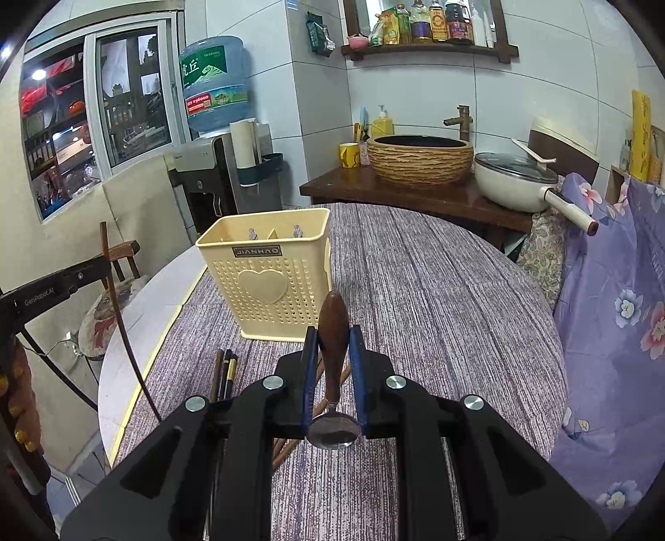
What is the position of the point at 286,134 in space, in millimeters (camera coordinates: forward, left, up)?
(872, 178, 513)

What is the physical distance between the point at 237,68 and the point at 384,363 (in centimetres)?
104.2

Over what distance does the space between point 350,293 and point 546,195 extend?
57.0cm

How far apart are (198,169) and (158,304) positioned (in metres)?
0.604

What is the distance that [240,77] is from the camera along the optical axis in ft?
2.337

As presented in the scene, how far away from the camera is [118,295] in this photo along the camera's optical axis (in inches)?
24.43

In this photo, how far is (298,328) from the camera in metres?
0.310

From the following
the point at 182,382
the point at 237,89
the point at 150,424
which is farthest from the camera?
the point at 237,89

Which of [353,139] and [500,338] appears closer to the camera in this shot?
[500,338]

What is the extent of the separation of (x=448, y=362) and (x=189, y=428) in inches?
11.40

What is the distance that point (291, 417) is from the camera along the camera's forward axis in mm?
64

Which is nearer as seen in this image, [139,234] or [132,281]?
[132,281]

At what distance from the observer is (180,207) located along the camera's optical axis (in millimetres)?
968

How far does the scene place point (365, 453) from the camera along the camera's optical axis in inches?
7.74

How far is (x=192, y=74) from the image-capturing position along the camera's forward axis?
0.605m

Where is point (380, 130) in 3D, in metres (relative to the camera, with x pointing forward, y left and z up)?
(0.986, -0.207, 0.602)

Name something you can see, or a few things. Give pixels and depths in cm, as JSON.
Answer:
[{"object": "spoon", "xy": [333, 333], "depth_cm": 11.5}, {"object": "round table", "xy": [437, 291], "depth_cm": 37.2}]

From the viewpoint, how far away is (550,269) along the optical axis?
53.2 centimetres
